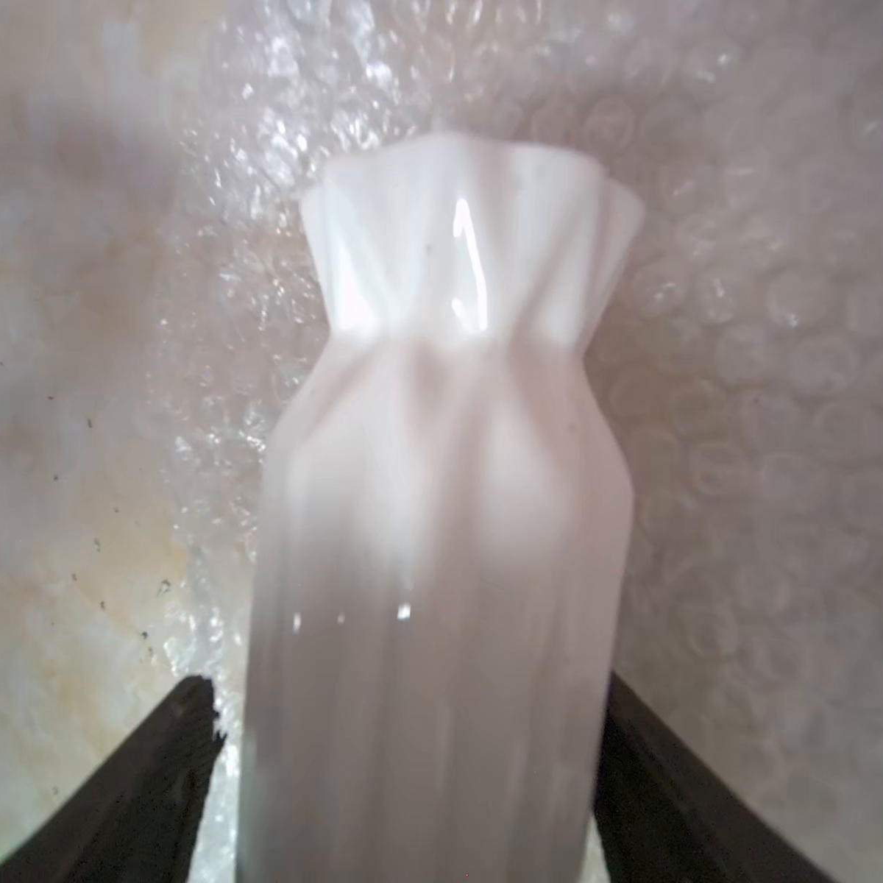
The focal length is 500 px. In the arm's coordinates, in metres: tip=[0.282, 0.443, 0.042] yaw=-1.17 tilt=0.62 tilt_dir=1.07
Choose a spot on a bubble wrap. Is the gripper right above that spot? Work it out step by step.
Bubble wrap: at (839, 357)
Where the gripper would land: (440, 656)
Error right in the picture ≈ 0.076 m
Error up in the picture ≈ 0.063 m
Picture right, in the arm's axes = (cos(yaw), sin(yaw)) = (cos(-1.17), sin(-1.17)) = (0.390, -0.921)
Picture up, in the arm's axes = (-sin(yaw), cos(yaw)) = (0.921, 0.390)
Move = error right × picture right + error up × picture up = 0.076 × (0.390, -0.921) + 0.063 × (0.921, 0.390) = (0.088, -0.045) m
Target = tip + move = (0.282, 0.443) + (0.088, -0.045) = (0.370, 0.398) m
Distance to move = √(0.088² + (-0.045)²) = 0.099 m
Lined up (within 0.02 m)? 0.099 ≥ 0.02, so no
